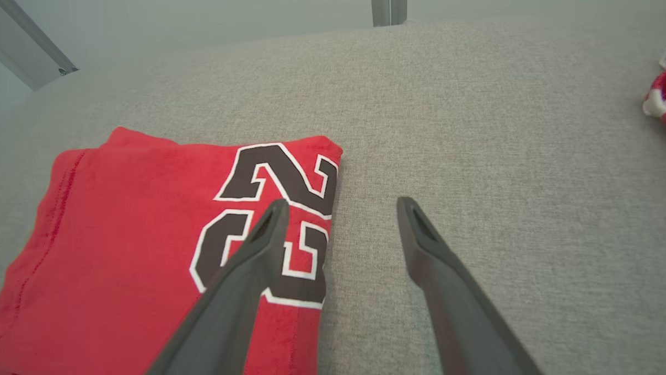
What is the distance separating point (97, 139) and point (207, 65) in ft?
0.488

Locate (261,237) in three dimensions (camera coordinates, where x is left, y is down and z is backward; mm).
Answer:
(23, 16, -87)

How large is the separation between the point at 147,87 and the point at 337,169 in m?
0.300

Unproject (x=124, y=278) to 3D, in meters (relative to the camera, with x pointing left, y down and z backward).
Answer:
(0.124, 0.054, -0.159)

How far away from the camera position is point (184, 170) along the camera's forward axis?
0.614 feet

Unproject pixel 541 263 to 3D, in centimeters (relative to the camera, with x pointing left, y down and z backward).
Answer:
(-11.0, 4.0, -14.2)

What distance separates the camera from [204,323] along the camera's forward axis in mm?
61

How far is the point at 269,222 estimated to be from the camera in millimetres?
94

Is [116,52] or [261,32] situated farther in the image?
[116,52]

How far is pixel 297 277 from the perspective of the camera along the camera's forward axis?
0.135 m

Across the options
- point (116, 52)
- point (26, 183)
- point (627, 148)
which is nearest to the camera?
point (627, 148)

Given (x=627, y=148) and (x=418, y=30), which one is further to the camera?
(x=418, y=30)

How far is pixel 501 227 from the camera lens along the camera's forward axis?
0.155 metres

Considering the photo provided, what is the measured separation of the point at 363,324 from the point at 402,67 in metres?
0.223

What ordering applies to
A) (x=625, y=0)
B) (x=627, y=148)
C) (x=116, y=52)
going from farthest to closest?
(x=116, y=52) > (x=625, y=0) > (x=627, y=148)

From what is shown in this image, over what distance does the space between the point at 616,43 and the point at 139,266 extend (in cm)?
42.2

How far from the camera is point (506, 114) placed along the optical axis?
199mm

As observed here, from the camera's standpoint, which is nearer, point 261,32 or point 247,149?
point 247,149

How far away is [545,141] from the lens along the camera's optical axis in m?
0.181

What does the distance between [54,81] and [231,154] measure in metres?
0.517

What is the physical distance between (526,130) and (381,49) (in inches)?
6.63

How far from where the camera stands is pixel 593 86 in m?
0.203

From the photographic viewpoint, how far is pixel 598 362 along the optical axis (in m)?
0.117
